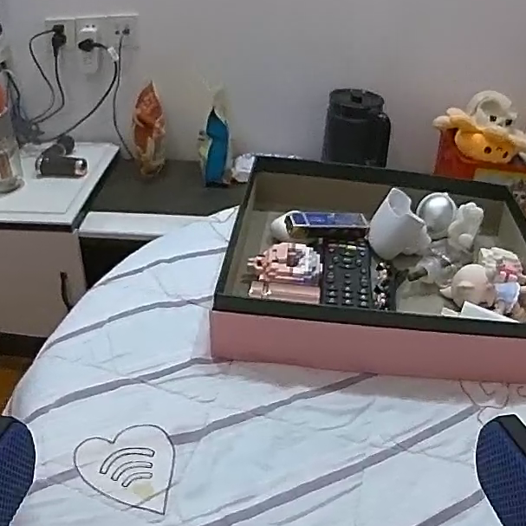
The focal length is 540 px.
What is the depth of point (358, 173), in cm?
54.4
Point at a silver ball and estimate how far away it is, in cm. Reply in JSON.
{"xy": [436, 210], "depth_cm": 51.1}
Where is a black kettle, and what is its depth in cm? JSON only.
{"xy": [355, 127], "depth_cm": 116.4}
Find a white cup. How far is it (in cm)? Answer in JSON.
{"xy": [394, 223], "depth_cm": 47.3}
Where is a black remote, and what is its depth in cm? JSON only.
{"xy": [345, 283], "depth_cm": 44.2}
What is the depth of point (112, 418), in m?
0.340
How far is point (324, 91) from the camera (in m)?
1.267
